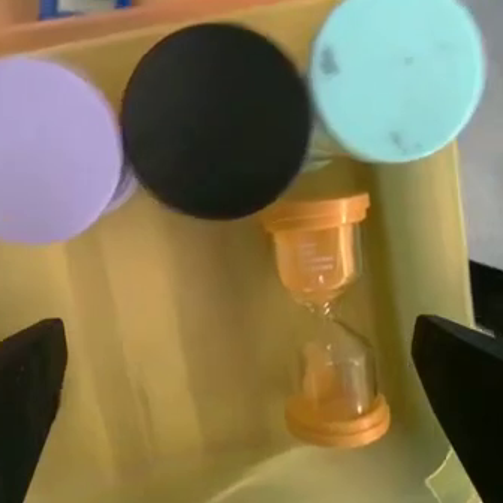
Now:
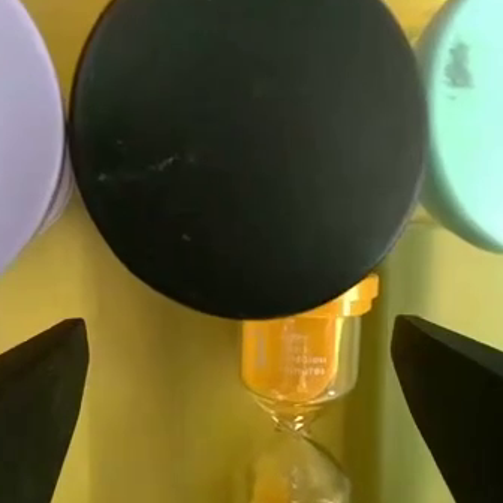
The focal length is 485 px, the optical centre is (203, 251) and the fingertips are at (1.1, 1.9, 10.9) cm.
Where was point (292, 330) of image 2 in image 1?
[304, 240]
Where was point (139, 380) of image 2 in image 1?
[210, 296]
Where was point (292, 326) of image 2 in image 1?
[304, 237]
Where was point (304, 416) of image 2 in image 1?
[329, 303]
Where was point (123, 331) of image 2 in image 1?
[193, 264]
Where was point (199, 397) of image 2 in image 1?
[255, 302]
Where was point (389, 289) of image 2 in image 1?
[383, 200]
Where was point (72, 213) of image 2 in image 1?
[145, 190]
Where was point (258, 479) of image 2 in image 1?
[308, 363]
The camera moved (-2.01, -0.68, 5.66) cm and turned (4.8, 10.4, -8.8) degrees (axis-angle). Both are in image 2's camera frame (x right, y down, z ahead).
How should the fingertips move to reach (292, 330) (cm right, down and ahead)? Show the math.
Match in image 1: (304, 240)
Lens distortion: small
With the camera's turn undone = (304, 240) rotated by (-4.8, -10.4, 8.8) degrees = (212, 289)
Parallax in x = 212 - 292 = -80 px
Pixels from centre = 212 - 203 = 9 px
Depth = (focal length × move right - pixels from centre × move ahead) / parallax = (485 × (-2.01) - 9 × 5.66) / (-80) = (-974.85 - 50.94) / (-80) = -1025.79 / (-80) = 12.8 cm
Right of the camera = (x - centre x) × depth / focal length = (292 - 203) × 12.8 / 485 = 2.3 cm
Down from the camera = (y - centre y) × depth / focal length = (330 - 251) × 12.8 / 485 = 2.1 cm
From the fingertips = (right, down, depth) - fingertips = (2.3, 2.1, 12.8) - (1.1, 1.9, 10.9) = (1.2, 0.2, 1.9) cm
Between the fingers? no
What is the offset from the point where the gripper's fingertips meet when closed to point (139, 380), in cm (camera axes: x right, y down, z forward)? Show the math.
Match in image 1: (210, 296)
Lens distortion: small
With the camera's turn undone = (210, 296) rotated by (-4.8, -10.4, 8.8) degrees = (111, 332)
Parallax in y = 332 - 380 = -48 px
Pixels from centre = 332 - 251 = 81 px
Depth = (focal length × move down - pixels from centre × move ahead) / parallax = (485 × (-0.68) - 81 × 5.66) / (-48) = (-329.8 - 458.46) / (-48) = -788.26 / (-48) = 16.4 cm
Right of the camera = (x - centre x) × depth / focal length = (139 - 203) × 16.4 / 485 = -2.2 cm
Down from the camera = (y - centre y) × depth / focal length = (380 - 251) × 16.4 / 485 = 4.4 cm
From the fingertips = (right, down, depth) - fingertips = (-2.2, 4.4, 16.4) - (1.1, 1.9, 10.9) = (-3.3, 2.5, 5.5) cm
Between the fingers? no
